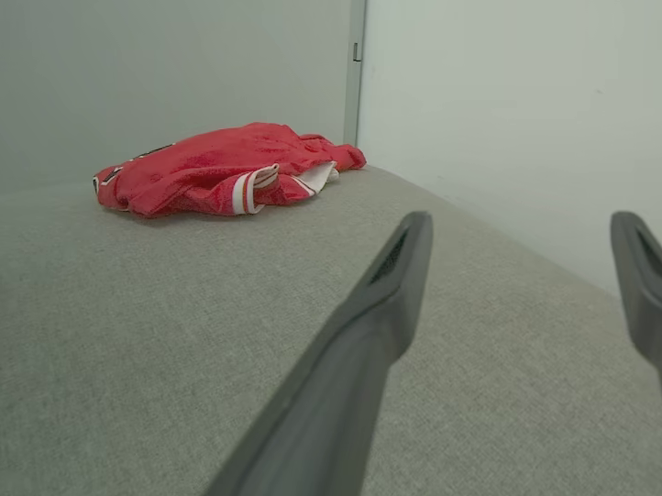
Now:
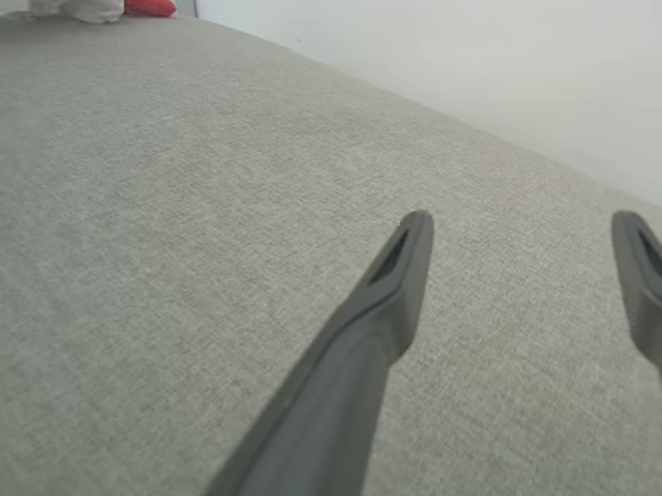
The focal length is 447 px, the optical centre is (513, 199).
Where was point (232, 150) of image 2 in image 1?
[445, 342]
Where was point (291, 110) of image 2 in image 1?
[474, 291]
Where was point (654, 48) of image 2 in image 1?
out of view
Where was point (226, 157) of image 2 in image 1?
[442, 350]
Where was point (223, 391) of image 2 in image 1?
out of view
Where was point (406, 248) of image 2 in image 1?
on the gripper
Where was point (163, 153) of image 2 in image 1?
hidden
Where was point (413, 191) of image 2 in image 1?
[592, 396]
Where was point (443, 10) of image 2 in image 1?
[576, 171]
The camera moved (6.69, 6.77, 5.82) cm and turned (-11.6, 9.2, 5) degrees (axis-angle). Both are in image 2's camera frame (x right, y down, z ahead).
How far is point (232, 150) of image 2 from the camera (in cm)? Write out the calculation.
Match in image 1: (445, 342)
Lens distortion: small
Corrected for the turn = (445, 342) rotated by (11.6, -9.2, -5) degrees = (383, 259)
Shift in x = 383 − 232 = 151 px
Pixels from centre = 383 − 513 = -130 px
Depth = (focal length × move right − pixels from centre × move ahead) ÷ shift = (447 × 6.69 − (-130) × 5.82) ÷ 151 = (2990.43 − (-756.6)) ÷ 151 = 3747.03 ÷ 151 = 24.8 cm
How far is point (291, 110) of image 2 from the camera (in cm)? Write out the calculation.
Match in image 1: (474, 291)
Lens distortion: small
Corrected for the turn = (474, 291) rotated by (11.6, -9.2, -5) degrees = (406, 207)
Shift in x = 406 − 291 = 115 px
Pixels from centre = 406 − 513 = -107 px
Depth = (focal length × move right − pixels from centre × move ahead) ÷ shift = (447 × 6.69 − (-107) × 5.82) ÷ 115 = (2990.43 − (-622.74)) ÷ 115 = 3613.17 ÷ 115 = 31.4 cm
